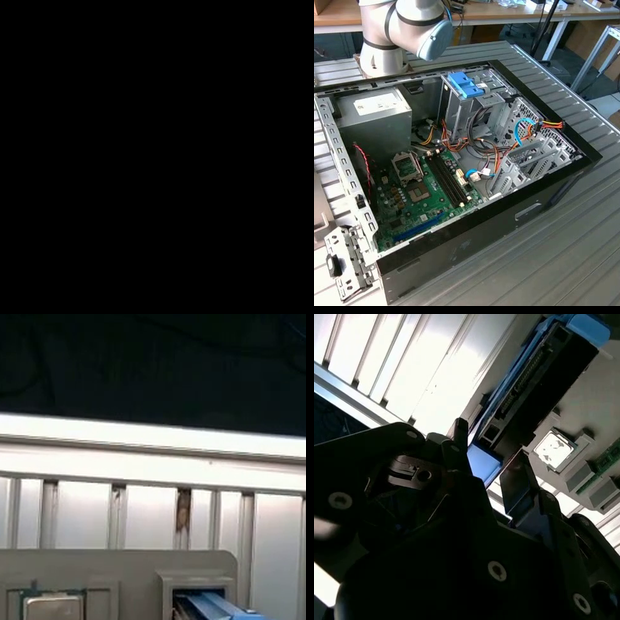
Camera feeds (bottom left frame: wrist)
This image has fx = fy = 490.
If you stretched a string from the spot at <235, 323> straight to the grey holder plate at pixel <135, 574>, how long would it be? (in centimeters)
103.1 cm
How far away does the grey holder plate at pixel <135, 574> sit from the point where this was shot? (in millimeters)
285 mm
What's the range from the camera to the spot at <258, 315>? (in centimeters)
120.9 cm
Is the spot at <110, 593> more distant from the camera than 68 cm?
nope
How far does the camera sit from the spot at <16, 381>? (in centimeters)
117.7 cm
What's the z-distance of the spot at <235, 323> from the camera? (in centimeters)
120.6 cm
